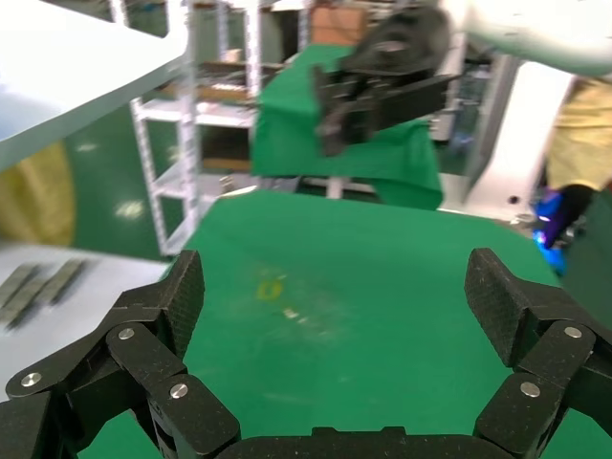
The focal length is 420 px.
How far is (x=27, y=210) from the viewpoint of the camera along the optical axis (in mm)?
831

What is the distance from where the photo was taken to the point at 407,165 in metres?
1.42

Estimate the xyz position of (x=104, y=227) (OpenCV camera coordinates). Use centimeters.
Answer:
(-104.5, -1.2, 214.7)

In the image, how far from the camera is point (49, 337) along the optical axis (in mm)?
642

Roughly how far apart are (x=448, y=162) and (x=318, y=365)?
2.86 metres

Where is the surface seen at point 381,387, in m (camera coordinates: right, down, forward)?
(0.085, 0.179, 0.467)

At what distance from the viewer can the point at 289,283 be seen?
60.5 centimetres

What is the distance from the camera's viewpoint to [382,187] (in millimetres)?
1490

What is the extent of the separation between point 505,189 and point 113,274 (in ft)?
5.95

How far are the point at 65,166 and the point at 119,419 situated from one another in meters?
0.59

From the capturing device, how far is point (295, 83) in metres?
1.58

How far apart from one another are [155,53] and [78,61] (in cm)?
10.4

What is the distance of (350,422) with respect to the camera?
430 mm

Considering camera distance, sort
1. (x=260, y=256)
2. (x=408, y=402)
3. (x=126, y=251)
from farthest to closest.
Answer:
(x=126, y=251)
(x=260, y=256)
(x=408, y=402)

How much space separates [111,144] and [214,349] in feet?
9.47

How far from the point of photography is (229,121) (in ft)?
5.23

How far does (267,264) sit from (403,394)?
27.7 centimetres

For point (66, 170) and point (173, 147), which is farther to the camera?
point (173, 147)

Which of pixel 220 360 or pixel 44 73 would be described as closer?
pixel 44 73

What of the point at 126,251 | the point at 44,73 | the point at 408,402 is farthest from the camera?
the point at 126,251

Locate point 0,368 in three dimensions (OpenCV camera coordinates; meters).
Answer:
(-0.440, 0.200, 0.588)

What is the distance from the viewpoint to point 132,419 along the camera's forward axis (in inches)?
16.32

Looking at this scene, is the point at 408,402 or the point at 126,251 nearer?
the point at 408,402
